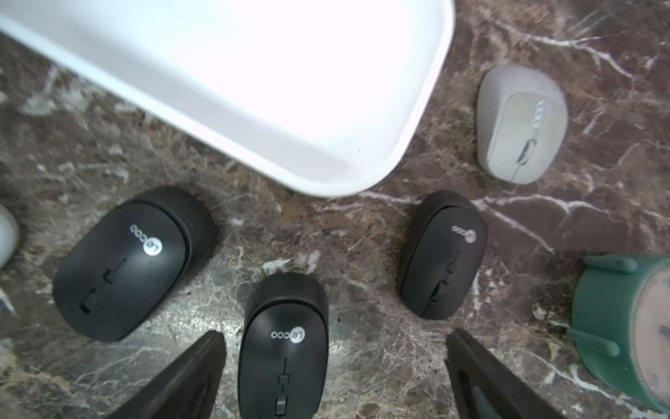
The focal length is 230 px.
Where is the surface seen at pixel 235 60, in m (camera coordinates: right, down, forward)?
(-0.075, -0.108, 0.182)

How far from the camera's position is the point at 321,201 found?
18.9 cm

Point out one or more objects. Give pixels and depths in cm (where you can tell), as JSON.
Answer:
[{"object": "grey mouse", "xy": [520, 123], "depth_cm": 19.0}, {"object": "black mouse", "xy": [285, 344], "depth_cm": 14.6}, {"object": "green clock", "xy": [623, 327]}]

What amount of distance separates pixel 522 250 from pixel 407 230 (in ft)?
0.393

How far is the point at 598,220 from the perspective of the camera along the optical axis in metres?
0.242

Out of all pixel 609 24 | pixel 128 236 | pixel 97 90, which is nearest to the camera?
pixel 128 236

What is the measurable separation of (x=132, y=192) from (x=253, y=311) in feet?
0.387

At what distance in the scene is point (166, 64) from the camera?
0.562ft

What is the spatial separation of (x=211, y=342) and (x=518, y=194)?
271mm

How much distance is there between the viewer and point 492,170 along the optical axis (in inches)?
8.00

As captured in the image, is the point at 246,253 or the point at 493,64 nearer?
the point at 246,253

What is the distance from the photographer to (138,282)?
0.448ft

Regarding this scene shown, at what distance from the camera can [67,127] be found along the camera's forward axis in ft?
0.529

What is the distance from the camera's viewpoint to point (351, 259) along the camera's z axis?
19.0 centimetres

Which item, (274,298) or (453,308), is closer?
(274,298)

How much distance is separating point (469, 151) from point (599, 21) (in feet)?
0.760

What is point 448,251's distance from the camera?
17.5 centimetres

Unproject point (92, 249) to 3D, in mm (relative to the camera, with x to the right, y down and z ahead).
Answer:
(-137, 21, 133)
